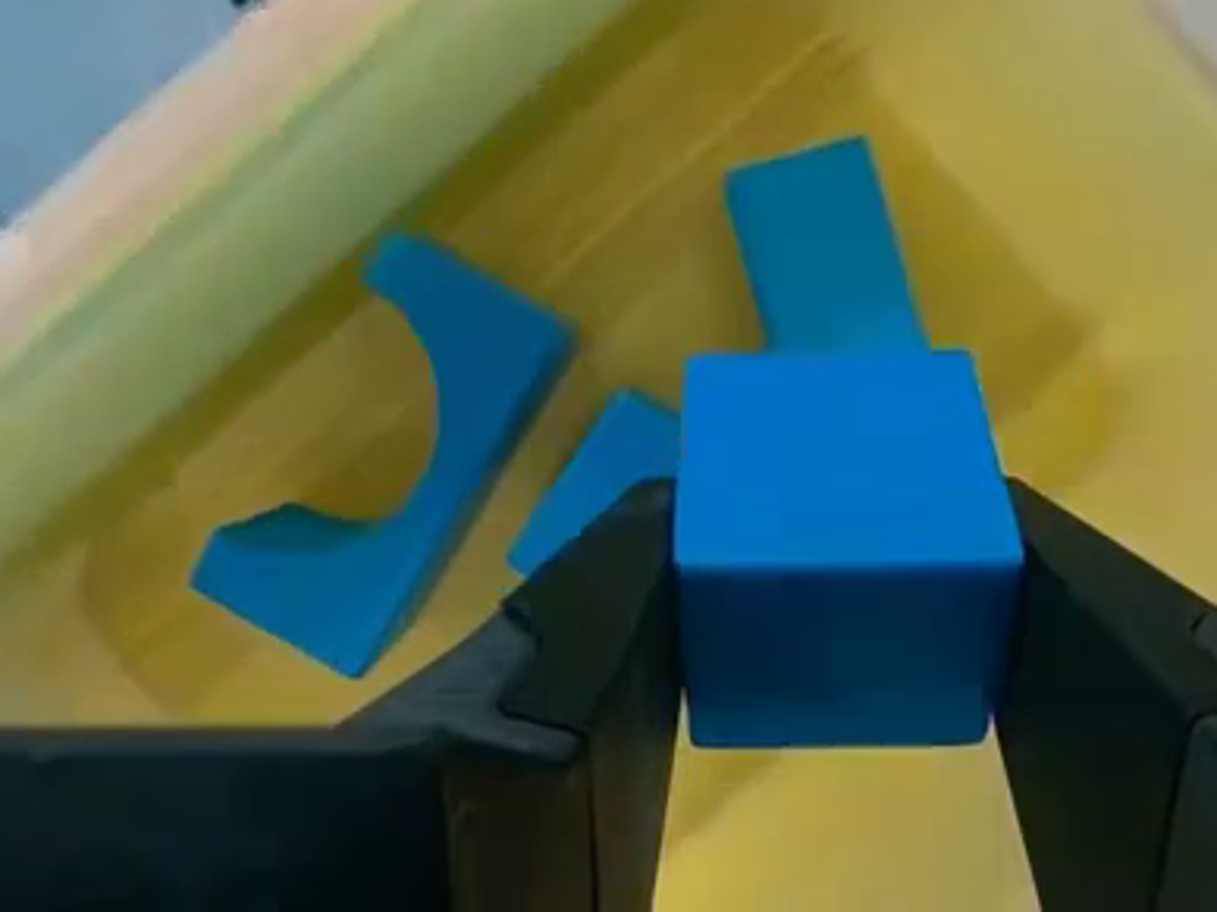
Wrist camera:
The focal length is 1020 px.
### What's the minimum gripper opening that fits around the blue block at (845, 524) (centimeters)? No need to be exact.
3 cm.

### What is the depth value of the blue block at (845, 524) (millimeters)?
87 mm.

